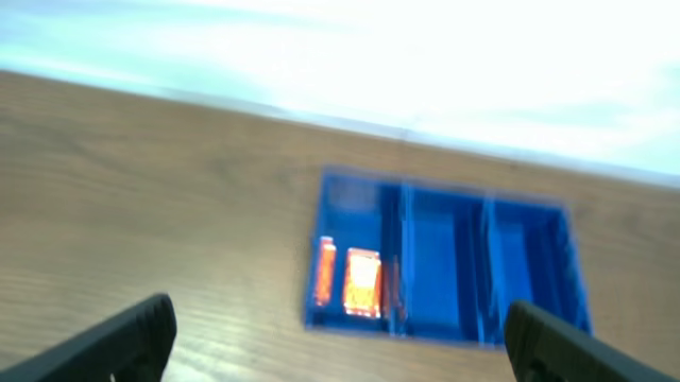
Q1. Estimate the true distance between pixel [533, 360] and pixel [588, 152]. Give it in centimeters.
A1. About 52.4 centimeters

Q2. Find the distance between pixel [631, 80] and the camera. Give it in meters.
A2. About 0.369 meters

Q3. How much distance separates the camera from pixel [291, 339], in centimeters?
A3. About 38.8 centimeters

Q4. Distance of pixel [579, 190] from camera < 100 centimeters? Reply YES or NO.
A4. YES

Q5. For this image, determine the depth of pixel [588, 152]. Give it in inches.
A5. About 19.1 inches

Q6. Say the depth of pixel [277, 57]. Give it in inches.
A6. About 15.9 inches

